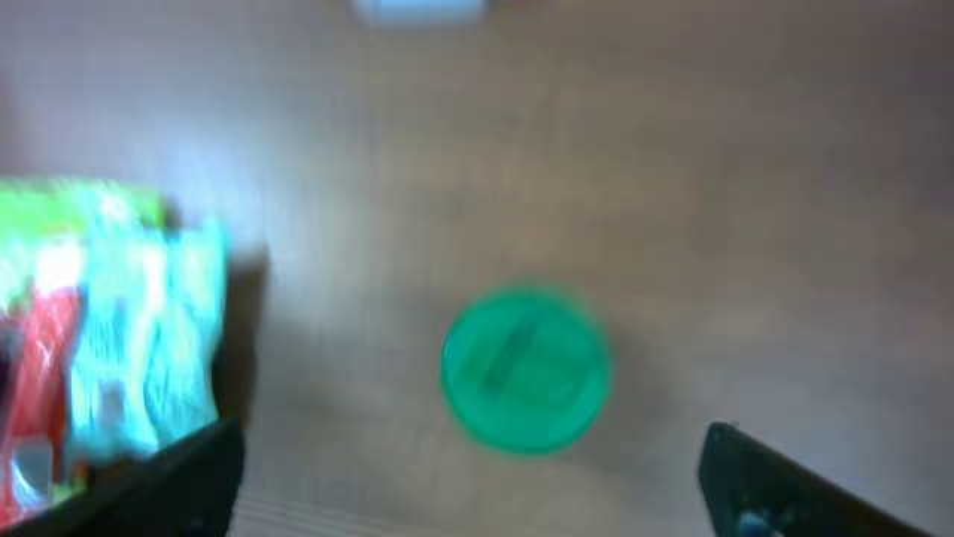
<question>Teleop check — nudging the hand 10 cm forward, would it still be short of the pale teal plastic packet seen at (140, 372)?</question>
<answer>Yes.</answer>
<question>how far till the fingertips are even with the green packet seen at (67, 206)</question>
<answer>Approximately 20.0 cm.</answer>
<question>left or right of the gripper, the green packet seen at (67, 206)?</question>
<answer>Left.</answer>
<question>what sideways move puts the gripper in line with the pale teal plastic packet seen at (140, 372)?</question>
<answer>Left 17.3 cm.</answer>
